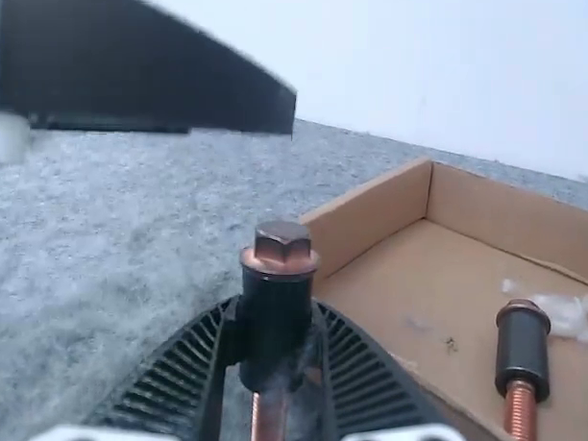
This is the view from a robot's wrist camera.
Answer this for the image: point (417, 227) closer to the camera than point (530, 357)?
no
Answer this for the image: point (488, 195) closer to the camera than point (235, 369)?
no
Answer this for the image: point (550, 275) closer to the camera than point (520, 44)?
yes
please estimate depth for point (153, 216)
In m, please. Leave out the unit.
0.273
Please determine how far apart point (235, 369) and point (530, 357) are. In m, please. Leave out the unit.
0.113
Point (417, 227) to point (488, 195), how far, in m? Leave out the unit.
0.045
How far are point (153, 216) and point (520, 44) from each other, in m? Leave out the unit.
0.301
